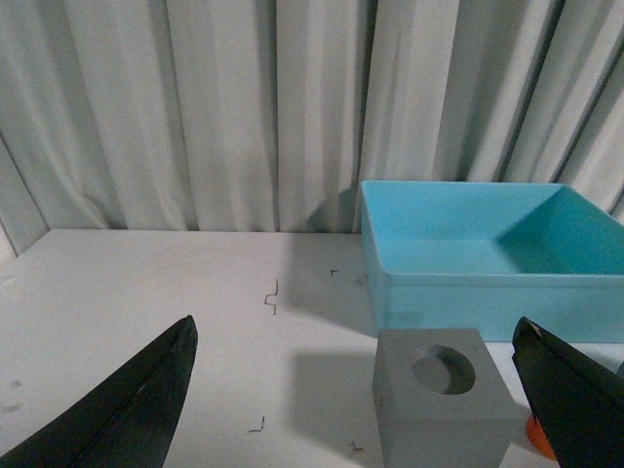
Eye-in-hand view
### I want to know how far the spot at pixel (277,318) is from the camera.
47.9 centimetres

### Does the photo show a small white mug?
no

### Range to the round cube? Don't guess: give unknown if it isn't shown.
27.7 centimetres

